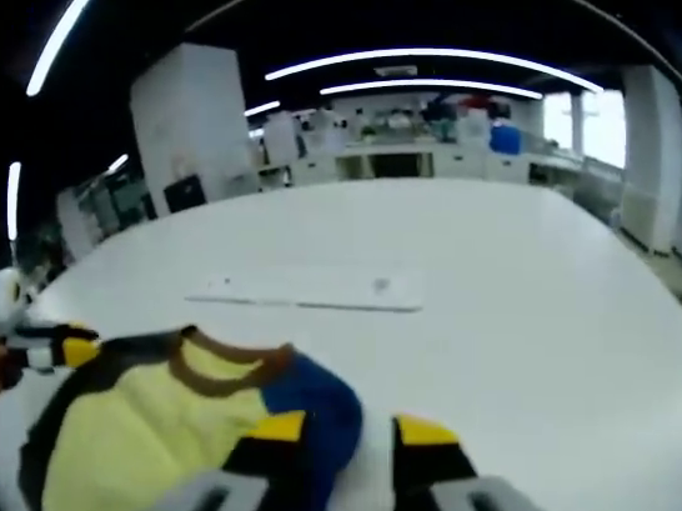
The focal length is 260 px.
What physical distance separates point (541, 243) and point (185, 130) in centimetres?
263.8

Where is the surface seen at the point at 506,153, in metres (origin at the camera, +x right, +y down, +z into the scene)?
(1.371, -0.914, 1.776)

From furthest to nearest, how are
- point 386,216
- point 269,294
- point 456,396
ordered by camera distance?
point 386,216
point 269,294
point 456,396

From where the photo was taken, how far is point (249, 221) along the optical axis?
593mm

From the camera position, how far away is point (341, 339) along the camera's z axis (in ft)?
0.697

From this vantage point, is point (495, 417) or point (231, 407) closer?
point (495, 417)

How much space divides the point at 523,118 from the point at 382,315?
6.647 metres

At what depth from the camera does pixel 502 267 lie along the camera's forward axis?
0.894ft

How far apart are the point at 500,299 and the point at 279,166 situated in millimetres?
2164

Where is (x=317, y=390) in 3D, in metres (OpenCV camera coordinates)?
(-0.014, 0.082, 0.145)

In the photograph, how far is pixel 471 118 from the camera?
1.733 m

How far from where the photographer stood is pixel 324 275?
313 mm

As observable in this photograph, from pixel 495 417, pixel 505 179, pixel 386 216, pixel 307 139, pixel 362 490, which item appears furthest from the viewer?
pixel 307 139

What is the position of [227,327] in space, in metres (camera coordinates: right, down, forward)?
(-0.118, 0.072, 0.246)

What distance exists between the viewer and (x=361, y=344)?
0.204 metres

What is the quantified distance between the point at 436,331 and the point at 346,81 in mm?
5886

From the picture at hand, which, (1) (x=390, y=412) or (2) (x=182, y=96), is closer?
(1) (x=390, y=412)

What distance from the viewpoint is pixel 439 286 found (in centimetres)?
26.0

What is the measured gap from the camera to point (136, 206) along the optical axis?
12.229 feet

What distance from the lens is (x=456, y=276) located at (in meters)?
0.270

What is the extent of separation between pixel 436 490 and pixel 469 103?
6.578 metres

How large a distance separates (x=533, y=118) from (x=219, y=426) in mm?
6935

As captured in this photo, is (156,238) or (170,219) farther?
(170,219)
